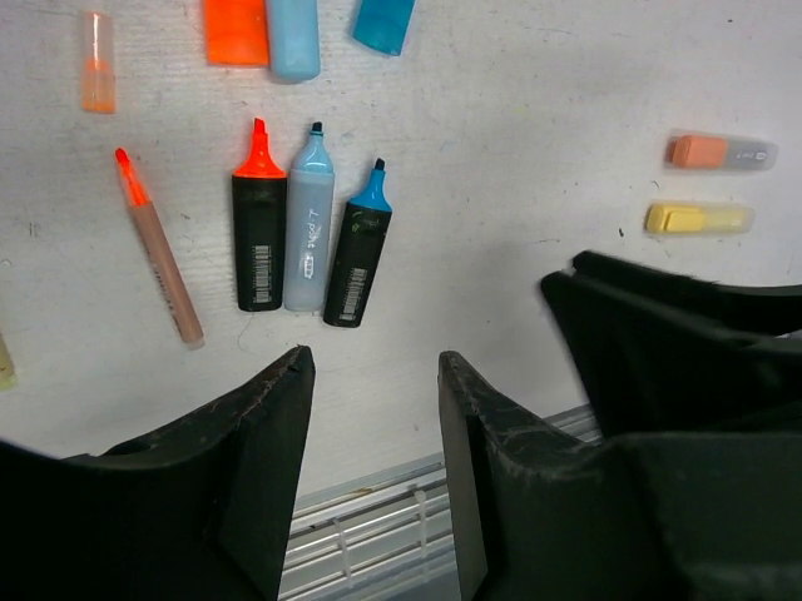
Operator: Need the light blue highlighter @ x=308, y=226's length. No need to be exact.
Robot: 101 millimetres.
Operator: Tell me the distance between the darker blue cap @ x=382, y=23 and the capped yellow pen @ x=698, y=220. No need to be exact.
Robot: 293 millimetres.
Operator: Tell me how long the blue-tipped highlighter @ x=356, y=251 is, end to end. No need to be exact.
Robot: 100 millimetres.
